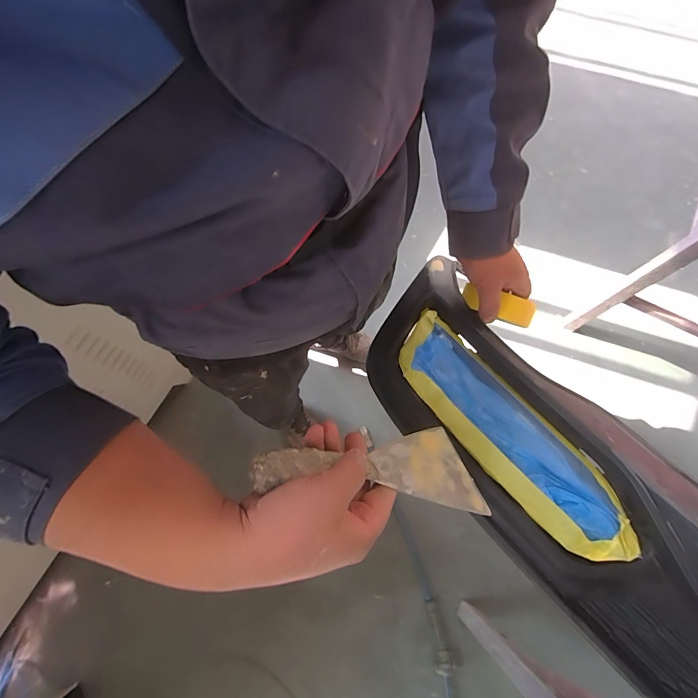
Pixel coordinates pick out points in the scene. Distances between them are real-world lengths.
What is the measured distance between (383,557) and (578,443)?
84.0cm

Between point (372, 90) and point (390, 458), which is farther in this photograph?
point (390, 458)

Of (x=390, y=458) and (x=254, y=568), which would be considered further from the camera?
(x=390, y=458)

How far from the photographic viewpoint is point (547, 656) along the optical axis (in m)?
1.145

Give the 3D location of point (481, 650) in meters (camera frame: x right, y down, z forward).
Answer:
(0.359, 0.819, 1.027)

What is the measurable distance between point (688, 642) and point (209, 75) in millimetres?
531

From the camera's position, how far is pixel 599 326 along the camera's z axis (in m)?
1.274

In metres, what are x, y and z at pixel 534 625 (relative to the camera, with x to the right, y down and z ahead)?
(0.591, 0.880, 1.203)

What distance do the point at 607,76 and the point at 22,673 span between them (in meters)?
3.240

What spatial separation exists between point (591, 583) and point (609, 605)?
1.03 inches

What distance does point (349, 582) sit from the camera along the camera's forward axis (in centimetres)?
101.6

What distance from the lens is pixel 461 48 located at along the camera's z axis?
0.967ft

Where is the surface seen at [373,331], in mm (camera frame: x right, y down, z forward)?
(81, -58, 1228)

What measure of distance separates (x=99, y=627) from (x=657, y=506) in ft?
4.427

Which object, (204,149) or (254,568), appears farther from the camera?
(254,568)

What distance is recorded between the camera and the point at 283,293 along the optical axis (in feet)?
0.990

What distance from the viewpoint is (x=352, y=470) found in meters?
0.255

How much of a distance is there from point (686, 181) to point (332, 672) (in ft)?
7.187

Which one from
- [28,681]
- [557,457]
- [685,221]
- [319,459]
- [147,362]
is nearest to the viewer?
[319,459]

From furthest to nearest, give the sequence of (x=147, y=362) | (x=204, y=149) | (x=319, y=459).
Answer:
(x=147, y=362), (x=319, y=459), (x=204, y=149)

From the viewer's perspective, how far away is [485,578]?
1.004m

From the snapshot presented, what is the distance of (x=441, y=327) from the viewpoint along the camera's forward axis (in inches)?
18.41

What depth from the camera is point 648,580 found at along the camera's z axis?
1.105ft
